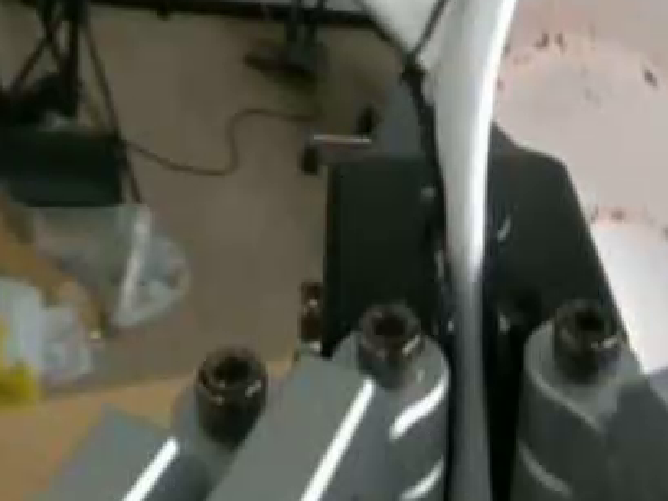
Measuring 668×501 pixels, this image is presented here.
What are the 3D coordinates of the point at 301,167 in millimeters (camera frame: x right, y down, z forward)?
(-106, -212, 2622)

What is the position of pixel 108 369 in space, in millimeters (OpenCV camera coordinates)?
(-501, 194, 1813)

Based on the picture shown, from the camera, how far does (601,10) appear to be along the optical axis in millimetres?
215

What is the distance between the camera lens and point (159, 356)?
6.179 feet

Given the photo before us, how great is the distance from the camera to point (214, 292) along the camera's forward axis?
6.858ft

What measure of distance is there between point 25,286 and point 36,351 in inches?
4.65

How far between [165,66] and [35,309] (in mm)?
1281

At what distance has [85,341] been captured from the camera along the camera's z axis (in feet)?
5.67

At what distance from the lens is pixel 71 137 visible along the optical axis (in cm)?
203.8

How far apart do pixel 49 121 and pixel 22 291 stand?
60.7 cm

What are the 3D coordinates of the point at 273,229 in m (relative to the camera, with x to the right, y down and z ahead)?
(-0.176, -0.053, 2.349)

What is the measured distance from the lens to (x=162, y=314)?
6.495ft

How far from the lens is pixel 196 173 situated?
7.907 ft

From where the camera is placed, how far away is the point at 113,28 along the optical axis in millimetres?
2807

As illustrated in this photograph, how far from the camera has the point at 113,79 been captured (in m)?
2.59

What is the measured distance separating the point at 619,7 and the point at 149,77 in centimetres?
258.0
